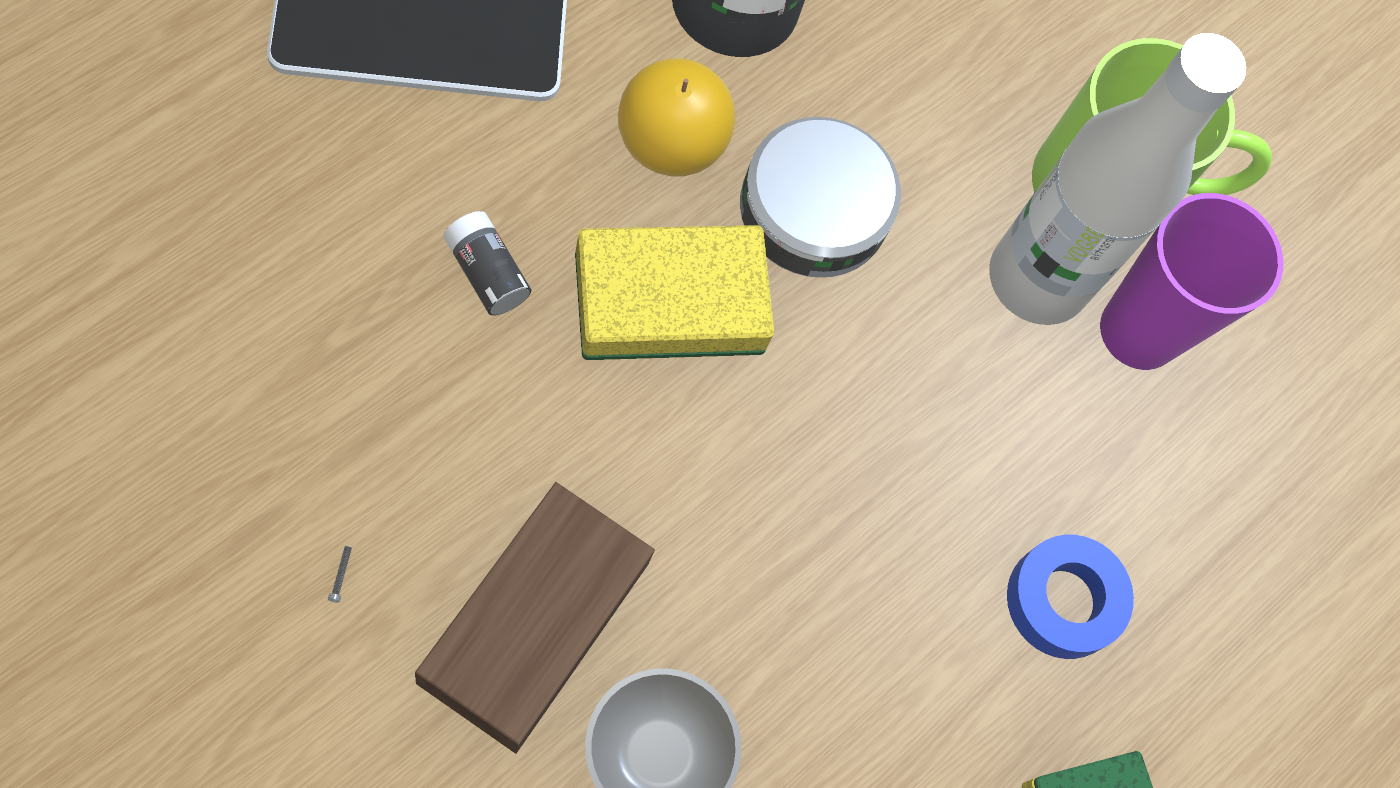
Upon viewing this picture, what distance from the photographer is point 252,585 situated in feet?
2.73

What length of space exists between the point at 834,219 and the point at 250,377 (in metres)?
0.32

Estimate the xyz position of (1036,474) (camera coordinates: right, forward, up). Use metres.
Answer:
(0.182, 0.911, -0.043)

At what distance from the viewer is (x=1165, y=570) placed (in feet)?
2.96

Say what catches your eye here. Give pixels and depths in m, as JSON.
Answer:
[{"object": "battery", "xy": [487, 263], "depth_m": 0.880}, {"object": "bowl", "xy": [663, 734], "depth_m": 0.832}]

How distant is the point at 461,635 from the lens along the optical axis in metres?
0.81

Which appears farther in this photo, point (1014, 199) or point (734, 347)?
point (1014, 199)

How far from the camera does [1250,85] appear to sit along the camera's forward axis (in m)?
1.02

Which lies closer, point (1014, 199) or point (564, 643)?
point (564, 643)

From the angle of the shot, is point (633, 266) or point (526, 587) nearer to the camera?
point (526, 587)

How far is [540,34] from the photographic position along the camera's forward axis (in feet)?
3.12

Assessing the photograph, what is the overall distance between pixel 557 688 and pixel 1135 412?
35.9 cm

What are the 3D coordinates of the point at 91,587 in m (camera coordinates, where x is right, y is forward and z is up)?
(-0.296, 0.821, -0.094)

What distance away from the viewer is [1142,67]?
926 millimetres

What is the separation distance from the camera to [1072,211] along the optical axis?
32.91 inches

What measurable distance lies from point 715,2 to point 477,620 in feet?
1.20

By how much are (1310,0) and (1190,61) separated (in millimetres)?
363

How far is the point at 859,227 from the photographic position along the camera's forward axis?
0.91m
